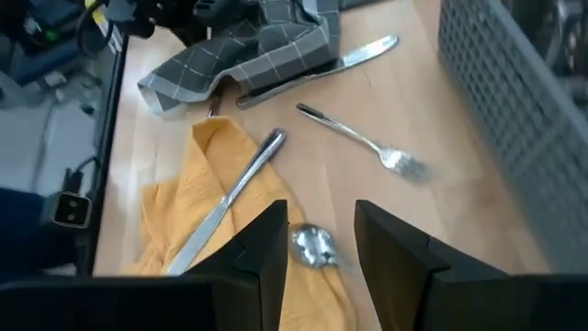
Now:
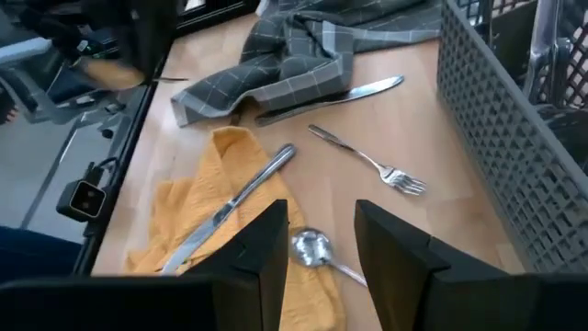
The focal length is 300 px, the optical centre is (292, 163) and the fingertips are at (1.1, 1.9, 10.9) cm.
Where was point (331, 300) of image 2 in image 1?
[338, 299]
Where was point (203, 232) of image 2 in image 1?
[198, 239]
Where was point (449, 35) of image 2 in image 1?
out of view
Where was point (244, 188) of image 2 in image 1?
[235, 186]
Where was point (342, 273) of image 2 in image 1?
[345, 270]
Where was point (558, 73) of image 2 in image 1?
out of view
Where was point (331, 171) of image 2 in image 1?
[326, 157]
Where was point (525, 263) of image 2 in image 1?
[542, 249]
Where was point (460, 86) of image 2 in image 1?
[466, 48]
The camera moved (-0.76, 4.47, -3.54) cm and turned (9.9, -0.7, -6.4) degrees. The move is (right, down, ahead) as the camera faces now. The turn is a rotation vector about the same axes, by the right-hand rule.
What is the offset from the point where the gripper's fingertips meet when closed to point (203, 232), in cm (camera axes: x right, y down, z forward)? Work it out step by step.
Match in image 1: (198, 239)
Lens distortion: small
With the camera's turn undone = (198, 239) rotated by (-9.9, 0.7, 6.4) degrees = (185, 285)
Parallax in y = 285 - 232 = 53 px
Pixels from centre = 285 - 163 = 122 px
Depth = (focal length × move down - pixels from centre × move ahead) / parallax = (300 × 4.47 - 122 × (-3.54)) / 53 = (1341 - (-431.88)) / 53 = 1772.88 / 53 = 33.5 cm
Right of the camera = (x - centre x) × depth / focal length = (203 - 292) × 33.5 / 300 = -9.9 cm
Down from the camera = (y - centre y) × depth / focal length = (232 - 163) × 33.5 / 300 = 7.7 cm
From the fingertips = (right, down, depth) - fingertips = (-9.9, 7.7, 33.5) - (1.1, 1.9, 10.9) = (-11.0, 5.8, 22.6) cm
Would closing now pinch that exact spot? no
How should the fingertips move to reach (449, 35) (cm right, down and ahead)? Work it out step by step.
Match in image 1: out of view, so can't triangulate
Estimated depth ≈ 28.6 cm
Right of the camera ≈ 15.2 cm
Down from the camera ≈ -12.3 cm
From the fingertips = (right, down, depth) - fingertips = (15.2, -12.3, 28.6) - (1.1, 1.9, 10.9) = (14.1, -14.2, 17.7) cm
Would closing now pinch that exact spot? no
